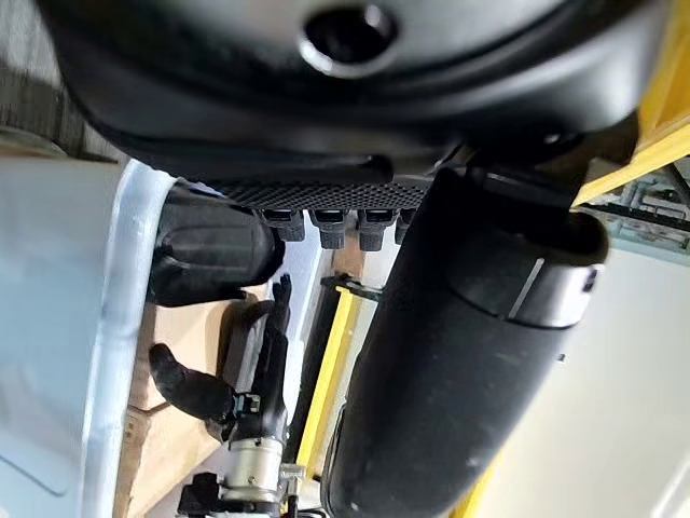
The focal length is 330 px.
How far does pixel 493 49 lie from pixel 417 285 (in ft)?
0.15

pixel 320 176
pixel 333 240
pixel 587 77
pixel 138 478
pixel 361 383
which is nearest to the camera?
pixel 587 77

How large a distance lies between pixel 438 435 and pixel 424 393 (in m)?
0.01

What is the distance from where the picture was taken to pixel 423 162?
0.218 ft

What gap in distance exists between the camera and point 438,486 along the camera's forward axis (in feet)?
0.31

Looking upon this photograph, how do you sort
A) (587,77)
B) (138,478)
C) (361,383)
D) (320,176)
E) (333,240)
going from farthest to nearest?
1. (138,478)
2. (333,240)
3. (361,383)
4. (320,176)
5. (587,77)

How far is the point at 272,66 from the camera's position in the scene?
5.0 centimetres

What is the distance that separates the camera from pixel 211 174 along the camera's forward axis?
7.1cm

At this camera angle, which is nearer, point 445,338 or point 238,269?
point 445,338

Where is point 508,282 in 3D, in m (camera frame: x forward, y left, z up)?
(0.064, -0.029, -0.002)

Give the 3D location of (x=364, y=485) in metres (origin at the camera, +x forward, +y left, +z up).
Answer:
(0.102, -0.001, -0.067)

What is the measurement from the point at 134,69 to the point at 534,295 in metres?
0.08

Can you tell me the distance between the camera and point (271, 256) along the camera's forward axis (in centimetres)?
57.6

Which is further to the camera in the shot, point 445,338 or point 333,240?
point 333,240

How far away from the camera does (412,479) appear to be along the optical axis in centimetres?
9.6

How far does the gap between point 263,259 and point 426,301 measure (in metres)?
0.52

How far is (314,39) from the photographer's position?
0.153ft

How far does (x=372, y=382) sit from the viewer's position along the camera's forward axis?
90mm

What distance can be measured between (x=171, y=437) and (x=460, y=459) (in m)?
0.53

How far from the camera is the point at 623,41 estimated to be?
4.5 centimetres

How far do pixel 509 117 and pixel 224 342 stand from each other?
1.860 ft

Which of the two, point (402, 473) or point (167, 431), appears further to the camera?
point (167, 431)

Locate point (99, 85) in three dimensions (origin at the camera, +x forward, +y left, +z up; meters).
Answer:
(0.055, 0.045, 0.032)
